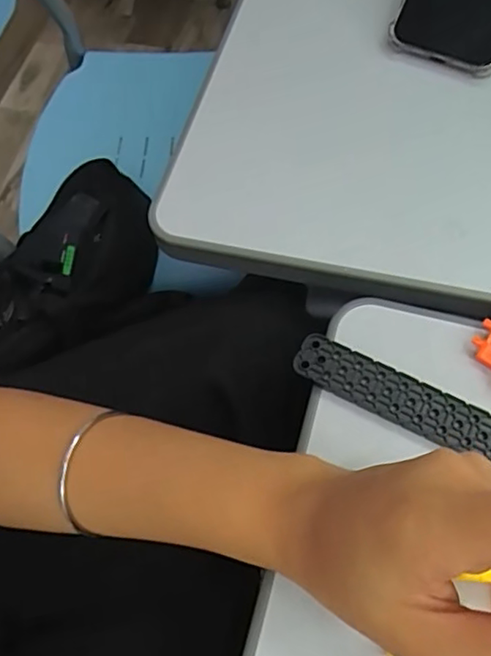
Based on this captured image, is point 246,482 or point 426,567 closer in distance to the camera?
point 426,567

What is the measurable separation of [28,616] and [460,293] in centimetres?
33.3

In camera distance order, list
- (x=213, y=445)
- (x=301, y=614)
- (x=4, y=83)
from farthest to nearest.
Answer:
(x=4, y=83)
(x=213, y=445)
(x=301, y=614)

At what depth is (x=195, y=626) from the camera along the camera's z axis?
1.262 feet

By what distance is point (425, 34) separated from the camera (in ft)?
1.257

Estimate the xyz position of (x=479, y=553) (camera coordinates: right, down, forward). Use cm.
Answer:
(6.3, 6.0, 15.2)

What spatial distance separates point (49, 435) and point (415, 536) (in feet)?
0.719

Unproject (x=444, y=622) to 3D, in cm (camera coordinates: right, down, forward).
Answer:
(6.2, 9.1, 17.8)

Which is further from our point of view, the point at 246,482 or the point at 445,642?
the point at 246,482

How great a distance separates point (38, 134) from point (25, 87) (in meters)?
0.395

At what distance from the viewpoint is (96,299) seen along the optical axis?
59.5 centimetres

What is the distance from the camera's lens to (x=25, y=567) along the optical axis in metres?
0.386

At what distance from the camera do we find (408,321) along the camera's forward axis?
31.6 cm

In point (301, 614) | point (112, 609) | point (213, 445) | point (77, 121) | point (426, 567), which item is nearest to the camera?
point (426, 567)

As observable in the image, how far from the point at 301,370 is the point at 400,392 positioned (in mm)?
52

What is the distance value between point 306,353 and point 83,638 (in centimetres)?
24.1

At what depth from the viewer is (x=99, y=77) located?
88.9 cm

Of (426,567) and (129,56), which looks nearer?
(426,567)

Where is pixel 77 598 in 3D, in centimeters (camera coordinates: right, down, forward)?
(-10.5, 17.1, 38.7)

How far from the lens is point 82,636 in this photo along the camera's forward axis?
15.24 inches

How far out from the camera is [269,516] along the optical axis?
0.236m

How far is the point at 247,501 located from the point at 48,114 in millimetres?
884

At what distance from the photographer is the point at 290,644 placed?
0.254 meters
